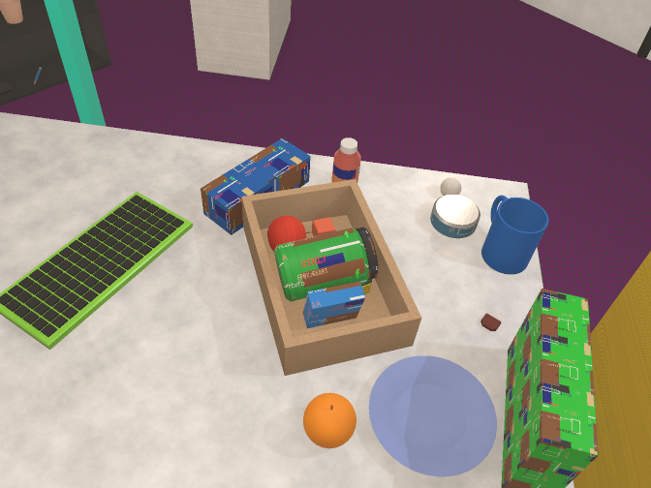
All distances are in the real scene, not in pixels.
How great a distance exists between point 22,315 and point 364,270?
503 mm

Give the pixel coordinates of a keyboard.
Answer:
(89, 269)

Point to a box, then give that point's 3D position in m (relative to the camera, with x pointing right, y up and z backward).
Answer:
(549, 395), at (0.259, -0.175, -0.673)

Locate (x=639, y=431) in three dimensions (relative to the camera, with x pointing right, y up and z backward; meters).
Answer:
(0.656, -0.391, -1.212)

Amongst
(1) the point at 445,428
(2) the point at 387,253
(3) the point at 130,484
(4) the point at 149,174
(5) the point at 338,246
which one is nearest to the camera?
(3) the point at 130,484

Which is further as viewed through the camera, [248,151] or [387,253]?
[248,151]

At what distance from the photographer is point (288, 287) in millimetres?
843

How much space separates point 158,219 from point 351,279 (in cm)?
36.6

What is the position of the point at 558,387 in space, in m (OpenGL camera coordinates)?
(0.272, -0.168, -0.680)

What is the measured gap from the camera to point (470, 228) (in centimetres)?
102.5

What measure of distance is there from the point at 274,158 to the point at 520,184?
0.489 meters

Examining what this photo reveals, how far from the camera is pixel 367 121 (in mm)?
2480

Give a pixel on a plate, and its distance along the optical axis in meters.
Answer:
(432, 415), 0.811 meters

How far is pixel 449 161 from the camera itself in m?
2.341

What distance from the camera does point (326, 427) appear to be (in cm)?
73.3

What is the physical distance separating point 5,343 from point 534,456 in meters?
0.729

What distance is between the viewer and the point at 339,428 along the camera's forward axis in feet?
2.413

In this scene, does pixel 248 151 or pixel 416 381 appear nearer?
pixel 416 381

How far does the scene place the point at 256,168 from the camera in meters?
1.038

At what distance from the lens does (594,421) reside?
65.4cm

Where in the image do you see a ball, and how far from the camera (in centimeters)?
(450, 187), 108.4 centimeters
